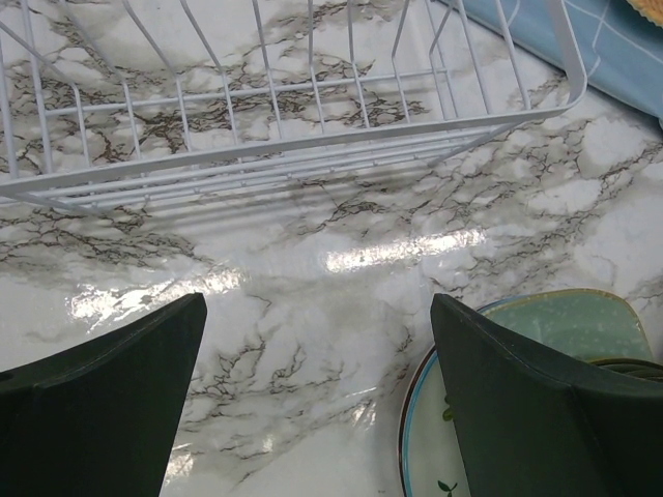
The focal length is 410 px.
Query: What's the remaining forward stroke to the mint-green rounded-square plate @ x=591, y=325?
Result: 4.8 cm
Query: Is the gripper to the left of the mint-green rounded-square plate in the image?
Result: yes
